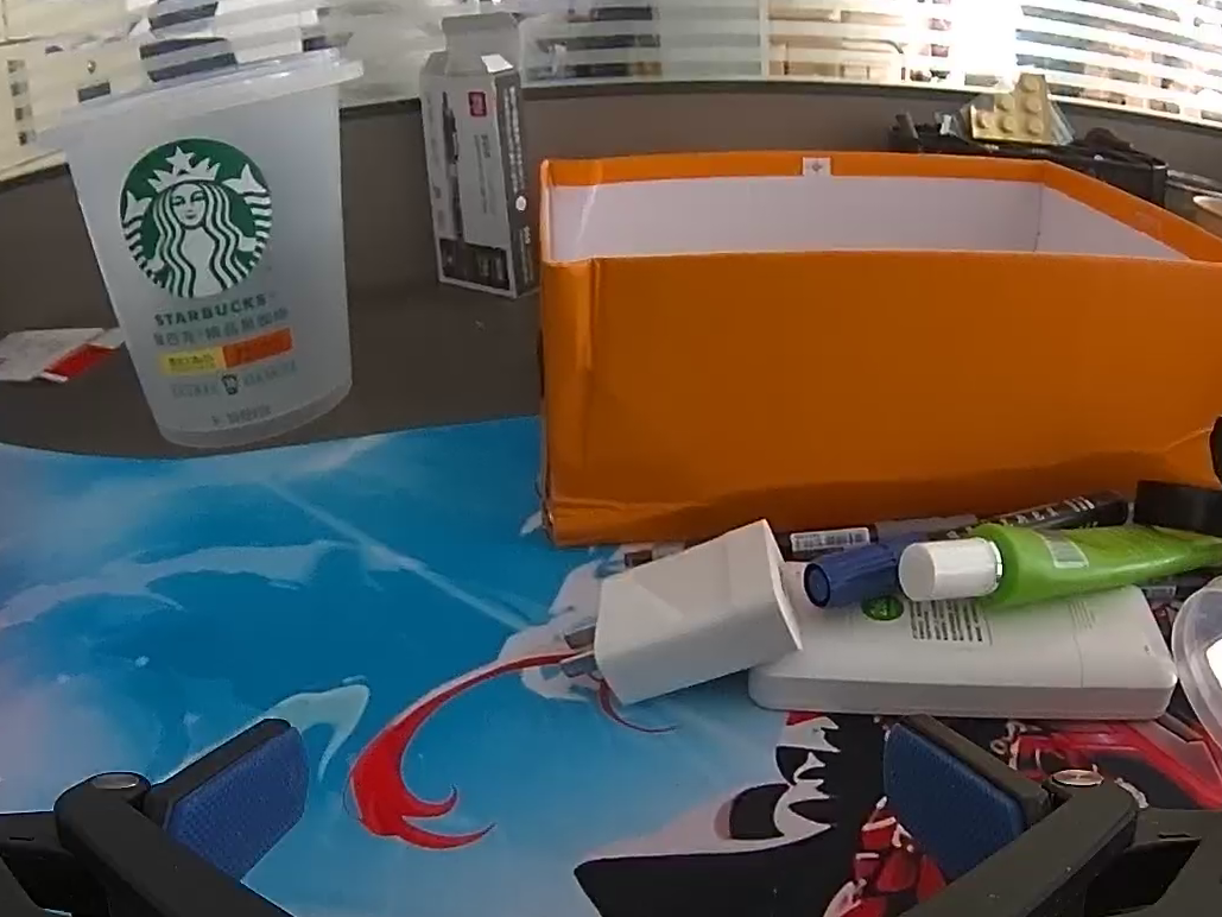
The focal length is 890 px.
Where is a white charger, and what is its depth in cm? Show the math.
Pixel: (692, 611)
Endpoints: (594, 643), (785, 586)
Apparent size = √((785 − 594)² + (643 − 586)²) = 199 px
Physical size ≈ 5.5 cm
Depth = focal length × physical size / apparent size = 890 × 5.5 / 199 = 24.6 cm
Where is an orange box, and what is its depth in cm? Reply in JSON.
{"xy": [893, 392], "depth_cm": 28.4}
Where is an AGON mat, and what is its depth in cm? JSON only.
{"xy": [4, 620], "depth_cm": 28.9}
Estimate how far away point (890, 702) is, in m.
0.234
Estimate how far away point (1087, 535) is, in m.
0.252
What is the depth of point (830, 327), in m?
0.273
